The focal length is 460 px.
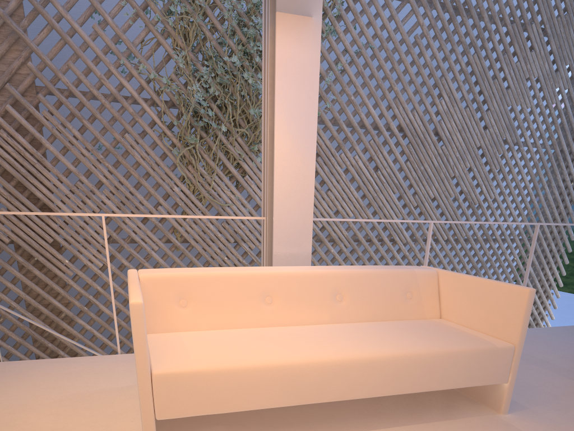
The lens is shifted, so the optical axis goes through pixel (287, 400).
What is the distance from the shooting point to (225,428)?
117cm

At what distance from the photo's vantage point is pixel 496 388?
1.30 meters

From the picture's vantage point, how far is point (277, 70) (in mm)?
1458

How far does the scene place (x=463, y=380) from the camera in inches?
47.4

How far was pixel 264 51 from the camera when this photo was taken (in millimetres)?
1544

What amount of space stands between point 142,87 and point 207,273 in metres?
2.12

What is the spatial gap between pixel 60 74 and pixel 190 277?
207 cm

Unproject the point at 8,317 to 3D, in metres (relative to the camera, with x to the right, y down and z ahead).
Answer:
(-1.67, -0.50, 2.76)

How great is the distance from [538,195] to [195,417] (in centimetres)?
427

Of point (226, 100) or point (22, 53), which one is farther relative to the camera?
point (226, 100)

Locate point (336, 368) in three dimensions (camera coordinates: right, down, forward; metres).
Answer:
(0.11, -0.08, 1.07)

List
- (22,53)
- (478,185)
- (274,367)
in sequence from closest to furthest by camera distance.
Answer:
1. (274,367)
2. (22,53)
3. (478,185)

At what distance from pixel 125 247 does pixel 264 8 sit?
1.70 metres

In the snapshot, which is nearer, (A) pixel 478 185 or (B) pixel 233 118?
(B) pixel 233 118

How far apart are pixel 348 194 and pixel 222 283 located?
8.15ft

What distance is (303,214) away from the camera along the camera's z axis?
5.42 ft

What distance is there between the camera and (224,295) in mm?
1284

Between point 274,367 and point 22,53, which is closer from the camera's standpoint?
point 274,367

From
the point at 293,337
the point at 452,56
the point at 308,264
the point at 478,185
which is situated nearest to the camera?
the point at 293,337

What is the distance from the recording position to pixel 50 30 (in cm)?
242

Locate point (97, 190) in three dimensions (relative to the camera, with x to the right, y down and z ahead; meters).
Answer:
(-1.11, -1.24, 2.72)

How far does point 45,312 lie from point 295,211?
1.93 m

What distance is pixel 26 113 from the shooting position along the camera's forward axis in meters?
2.50
